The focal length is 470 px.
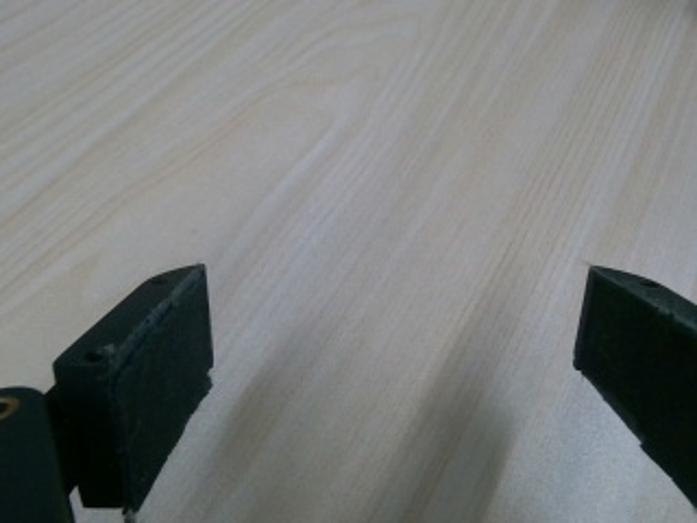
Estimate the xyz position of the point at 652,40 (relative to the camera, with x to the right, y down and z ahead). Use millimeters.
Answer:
(126, -92, 193)

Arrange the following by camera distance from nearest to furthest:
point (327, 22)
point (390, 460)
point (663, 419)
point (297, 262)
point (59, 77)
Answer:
1. point (663, 419)
2. point (390, 460)
3. point (297, 262)
4. point (59, 77)
5. point (327, 22)

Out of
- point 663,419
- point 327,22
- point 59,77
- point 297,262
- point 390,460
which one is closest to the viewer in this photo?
point 663,419

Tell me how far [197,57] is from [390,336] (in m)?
0.129

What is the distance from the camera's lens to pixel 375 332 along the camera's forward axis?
12.9 centimetres

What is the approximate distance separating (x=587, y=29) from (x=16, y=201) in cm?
22.2

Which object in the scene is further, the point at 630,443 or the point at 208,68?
the point at 208,68

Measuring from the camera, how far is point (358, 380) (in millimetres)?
122

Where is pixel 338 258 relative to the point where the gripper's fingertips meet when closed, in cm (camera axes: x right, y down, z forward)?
(-1.4, -0.8, 2.6)

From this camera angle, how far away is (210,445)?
4.48 inches

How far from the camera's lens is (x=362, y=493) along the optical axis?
110 mm

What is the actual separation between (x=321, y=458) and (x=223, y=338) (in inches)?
1.58

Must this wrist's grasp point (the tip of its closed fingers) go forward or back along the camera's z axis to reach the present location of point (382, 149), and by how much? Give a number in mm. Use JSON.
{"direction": "forward", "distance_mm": 46}

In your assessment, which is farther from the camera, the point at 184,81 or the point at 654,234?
the point at 184,81

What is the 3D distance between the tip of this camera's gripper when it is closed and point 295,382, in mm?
35

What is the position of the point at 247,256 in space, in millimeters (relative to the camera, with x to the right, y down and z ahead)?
(-30, -2, 138)

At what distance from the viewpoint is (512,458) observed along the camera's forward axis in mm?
115

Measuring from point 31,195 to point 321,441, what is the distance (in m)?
0.116

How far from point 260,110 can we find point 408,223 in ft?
0.222

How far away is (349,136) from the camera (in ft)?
0.531

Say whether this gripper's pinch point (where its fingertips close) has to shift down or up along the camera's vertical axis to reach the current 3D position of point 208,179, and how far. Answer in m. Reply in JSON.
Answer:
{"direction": "up", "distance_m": 0.034}

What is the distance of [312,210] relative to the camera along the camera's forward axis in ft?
0.482

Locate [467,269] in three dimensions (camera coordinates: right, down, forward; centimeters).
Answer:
(3.5, 0.2, 13.9)

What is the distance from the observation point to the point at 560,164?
0.522 ft

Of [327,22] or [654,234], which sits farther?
[327,22]

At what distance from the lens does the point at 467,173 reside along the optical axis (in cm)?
15.6
